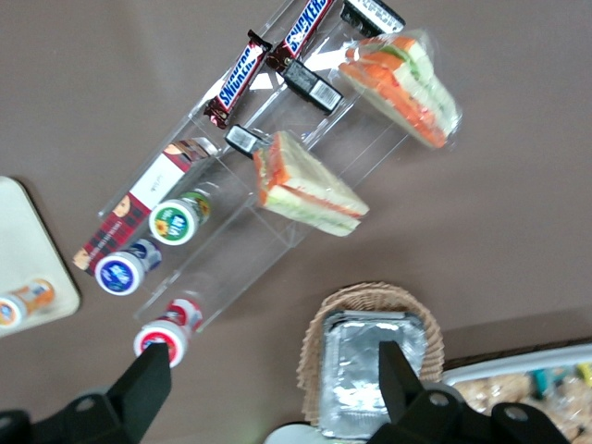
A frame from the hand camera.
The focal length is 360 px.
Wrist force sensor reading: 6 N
(1) I'm checking: the sandwich at <402, 80> further than 30 inches from the camera?
Solution: nope
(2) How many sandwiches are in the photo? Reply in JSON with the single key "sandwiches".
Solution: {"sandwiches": 2}
(3) How much more depth does the spot at <224, 191> have than the spot at <124, 280>? (in inches) Leave out the unit.
Solution: 5.2
(4) Measure the sandwich at <402, 80> to the spot at <571, 345>, straight line. (in inches) Leave out the unit.
Solution: 23.6
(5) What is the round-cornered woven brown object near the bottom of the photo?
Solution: It is a wicker basket.
(6) From the camera, how far is the spot at <83, 328>? (in inches) Leave out the unit.
Solution: 26.3
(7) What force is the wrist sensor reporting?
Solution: The wrist sensor is reporting a force of 6 N.
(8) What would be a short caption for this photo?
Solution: Assorted snacks seen from above
